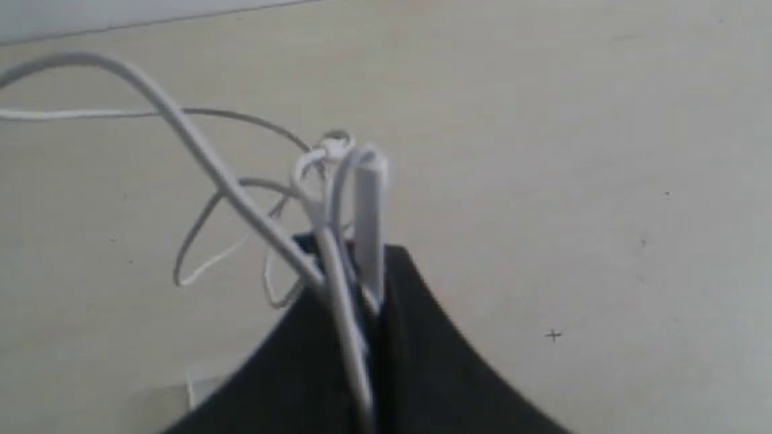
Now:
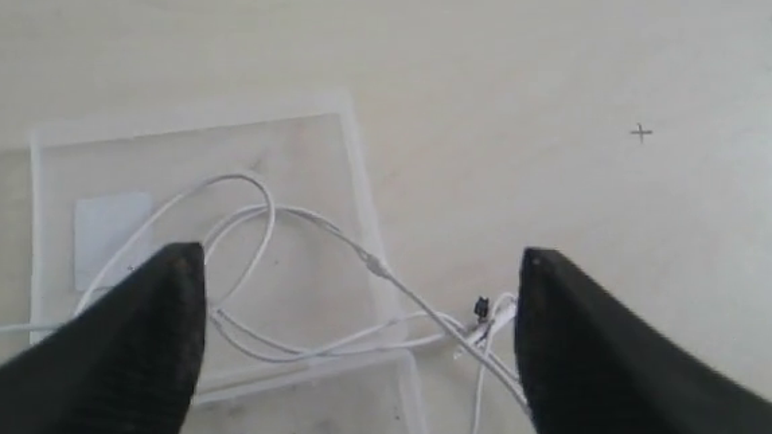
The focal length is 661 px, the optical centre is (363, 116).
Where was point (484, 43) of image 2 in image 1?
[444, 282]
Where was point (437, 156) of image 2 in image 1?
hidden
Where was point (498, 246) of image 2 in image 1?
hidden
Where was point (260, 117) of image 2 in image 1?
hidden
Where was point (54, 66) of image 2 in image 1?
[159, 327]
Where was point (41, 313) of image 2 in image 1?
out of view
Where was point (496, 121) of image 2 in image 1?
hidden
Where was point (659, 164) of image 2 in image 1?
[574, 360]
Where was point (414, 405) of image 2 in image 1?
out of view
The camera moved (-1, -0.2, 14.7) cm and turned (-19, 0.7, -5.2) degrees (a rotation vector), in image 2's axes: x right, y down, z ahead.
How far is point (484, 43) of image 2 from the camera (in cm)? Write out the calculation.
Match in image 1: (444, 282)
Lens distortion: small
With the camera's turn undone = (444, 282) rotated by (19, -0.7, 5.2) degrees = (429, 66)
Disparity in x = 429 − 484 = -55 px
Pixels from centre = 429 − 363 = 66 px
Depth = (focal length × move right − pixels from centre × move ahead) ÷ disparity = (661 × (-1) − 66 × 14.7) ÷ (-55) = (-661 − 970.2) ÷ (-55) = -1631.2 ÷ (-55) = 29.7 cm
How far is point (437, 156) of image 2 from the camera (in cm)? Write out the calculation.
Match in image 1: hidden, so can't triangulate
Depth ≈ 25.9 cm
